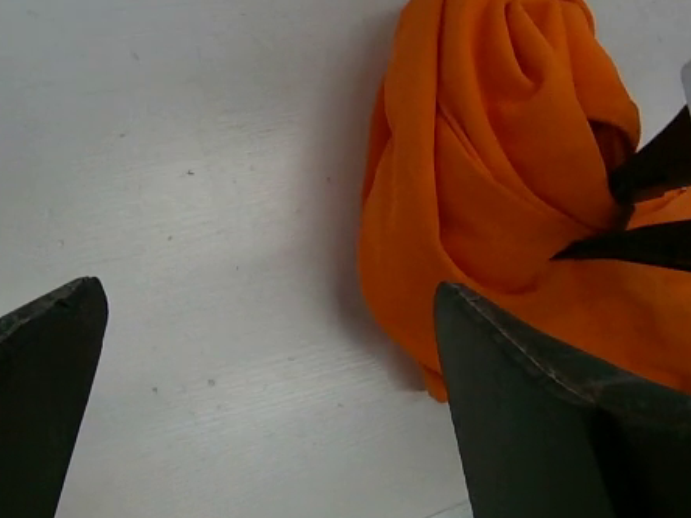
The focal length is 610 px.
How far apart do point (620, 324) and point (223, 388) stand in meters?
0.237

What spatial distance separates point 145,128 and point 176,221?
0.061 m

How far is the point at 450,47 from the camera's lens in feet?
1.067

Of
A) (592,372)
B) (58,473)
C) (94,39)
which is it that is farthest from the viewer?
(94,39)

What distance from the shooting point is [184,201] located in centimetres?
37.5

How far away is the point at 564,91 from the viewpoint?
1.030 feet

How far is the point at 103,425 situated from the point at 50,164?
0.516ft

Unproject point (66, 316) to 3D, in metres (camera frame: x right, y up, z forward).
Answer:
(-0.057, -0.012, 0.121)

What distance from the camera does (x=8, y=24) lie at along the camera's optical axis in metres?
0.335

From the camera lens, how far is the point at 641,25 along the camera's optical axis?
21.52 inches

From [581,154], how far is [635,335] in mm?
124

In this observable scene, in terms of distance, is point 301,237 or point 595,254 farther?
point 301,237

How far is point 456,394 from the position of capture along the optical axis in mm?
133

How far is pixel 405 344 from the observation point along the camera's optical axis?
37.5 centimetres

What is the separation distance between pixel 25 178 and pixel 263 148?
0.148 metres

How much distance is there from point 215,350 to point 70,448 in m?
0.257

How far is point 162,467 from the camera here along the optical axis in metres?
0.366

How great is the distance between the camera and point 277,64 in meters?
0.404

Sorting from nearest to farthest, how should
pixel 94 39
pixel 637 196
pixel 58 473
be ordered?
pixel 58 473
pixel 637 196
pixel 94 39

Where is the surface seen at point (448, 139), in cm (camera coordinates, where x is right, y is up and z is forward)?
(5.3, 6.2, 32.1)

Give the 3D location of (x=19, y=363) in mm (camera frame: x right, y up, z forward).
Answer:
(-56, -18, 101)

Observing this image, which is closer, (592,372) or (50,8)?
(592,372)

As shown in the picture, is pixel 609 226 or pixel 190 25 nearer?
pixel 609 226
